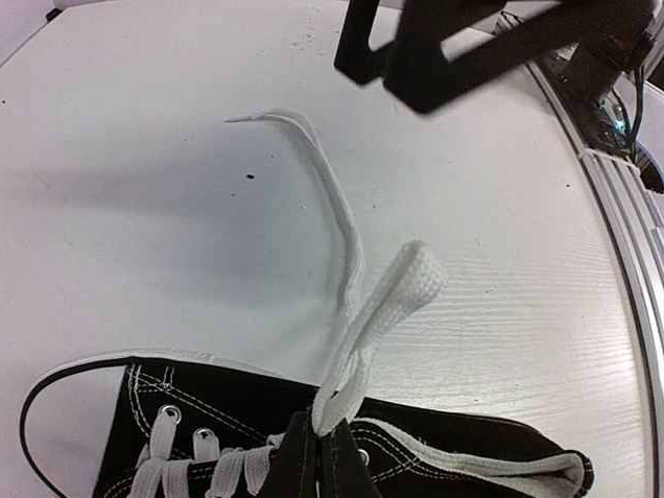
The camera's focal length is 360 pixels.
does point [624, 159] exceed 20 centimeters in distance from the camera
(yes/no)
yes
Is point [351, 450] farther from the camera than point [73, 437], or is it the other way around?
point [73, 437]
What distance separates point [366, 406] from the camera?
approx. 13.8 centimeters
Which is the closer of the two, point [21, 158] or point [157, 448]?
point [157, 448]
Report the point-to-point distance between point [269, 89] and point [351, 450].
approx. 28.2 centimeters
